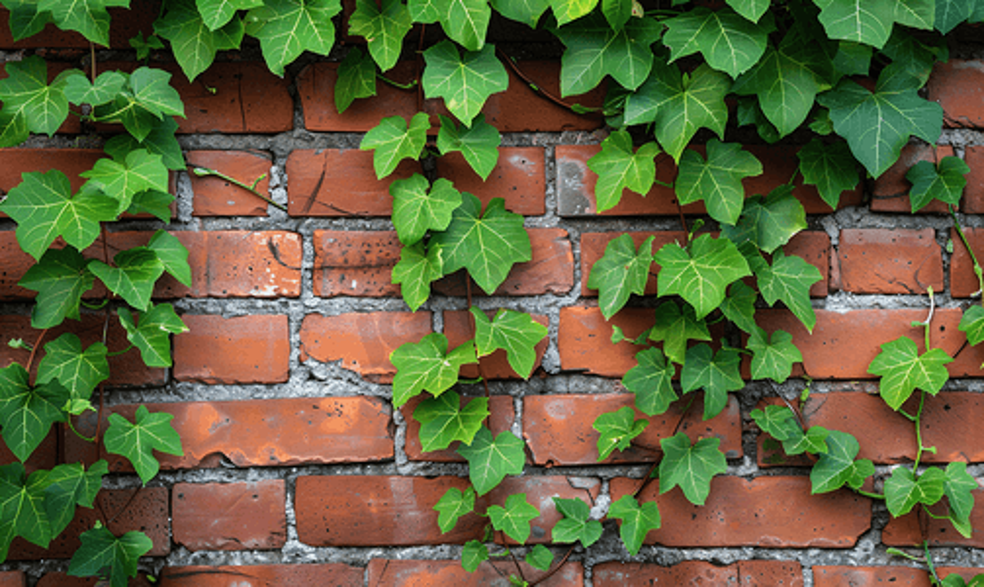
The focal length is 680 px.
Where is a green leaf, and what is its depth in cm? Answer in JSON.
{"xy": [881, 118], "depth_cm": 54.3}
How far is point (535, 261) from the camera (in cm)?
57.3
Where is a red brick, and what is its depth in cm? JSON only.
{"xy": [756, 515], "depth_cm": 57.3}
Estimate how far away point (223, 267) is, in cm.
56.4
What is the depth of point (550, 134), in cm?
57.8
